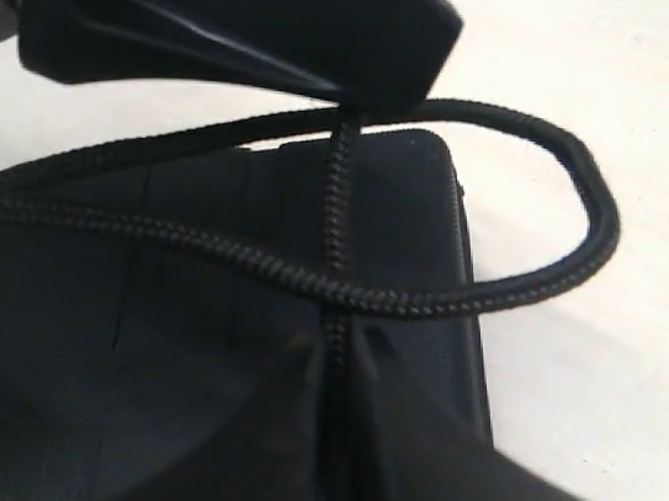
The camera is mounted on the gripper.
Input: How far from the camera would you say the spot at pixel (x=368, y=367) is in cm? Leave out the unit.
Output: 9.8
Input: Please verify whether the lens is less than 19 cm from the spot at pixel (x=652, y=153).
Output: no
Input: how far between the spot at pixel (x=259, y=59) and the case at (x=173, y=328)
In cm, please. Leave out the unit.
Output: 11.6
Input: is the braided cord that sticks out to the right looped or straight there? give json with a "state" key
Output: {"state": "looped"}
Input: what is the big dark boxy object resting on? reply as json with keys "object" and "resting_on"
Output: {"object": "dark boxy object", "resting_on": "pale surface"}
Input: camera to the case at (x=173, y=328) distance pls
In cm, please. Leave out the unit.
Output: 19.8
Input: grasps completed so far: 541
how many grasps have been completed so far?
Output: 541 grasps
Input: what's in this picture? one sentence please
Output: a close-up of black braided cord looping over a dark, box-like object with rounded corners on a pale surface, with a blurry black piece at the top.
